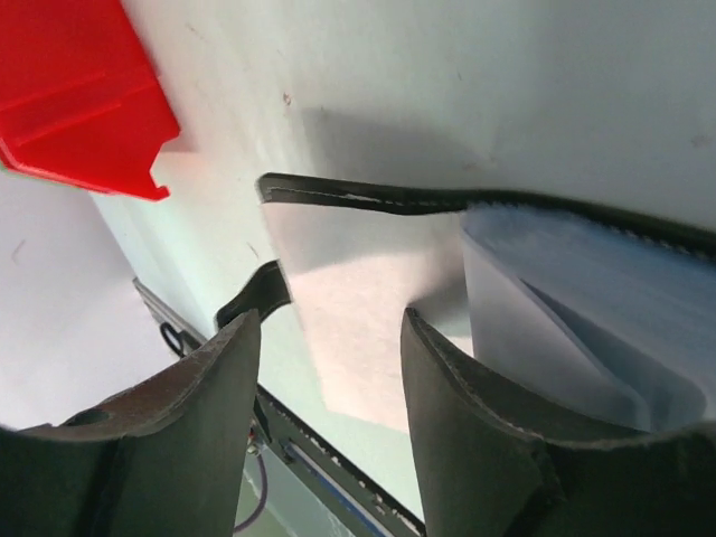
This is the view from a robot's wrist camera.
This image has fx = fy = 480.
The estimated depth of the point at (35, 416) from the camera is 70.8 cm.
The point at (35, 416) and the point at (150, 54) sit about 70.2 cm from each other.
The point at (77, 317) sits 71.6 cm from the camera.
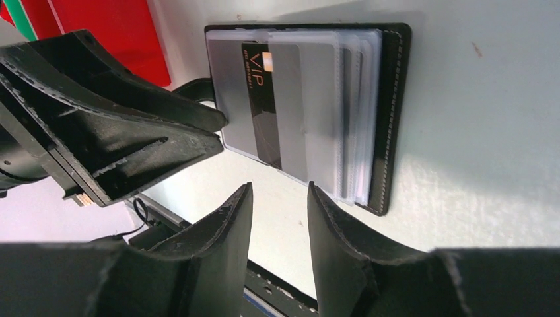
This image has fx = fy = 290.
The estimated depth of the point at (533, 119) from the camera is 10.5 cm.
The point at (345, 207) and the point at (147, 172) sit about 13.5 cm from each other.
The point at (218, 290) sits 6.9 cm from the camera.
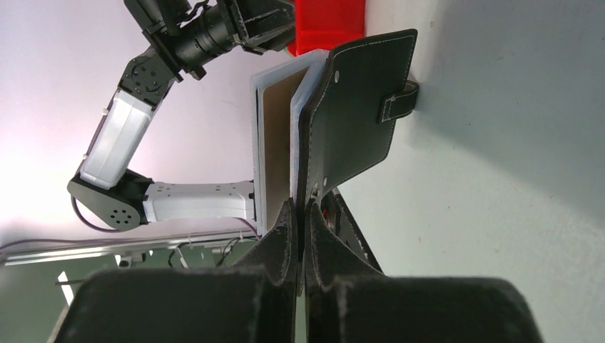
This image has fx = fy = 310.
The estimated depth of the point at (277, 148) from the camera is 13.7 cm.
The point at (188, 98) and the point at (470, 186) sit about 76.7 cm from each other.
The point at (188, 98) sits 80.3 cm from the camera.
